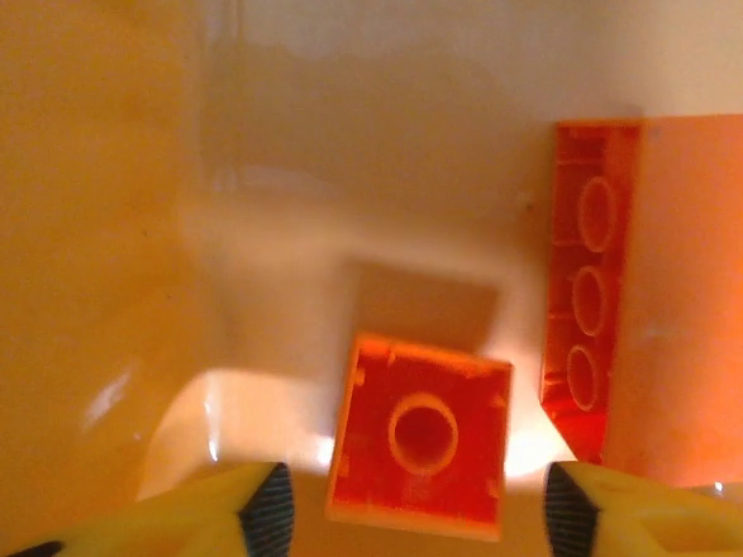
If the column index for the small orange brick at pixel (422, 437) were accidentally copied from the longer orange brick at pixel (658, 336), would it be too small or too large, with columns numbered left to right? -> Too large
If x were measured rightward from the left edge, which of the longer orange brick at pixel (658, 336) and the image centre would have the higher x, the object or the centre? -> The object
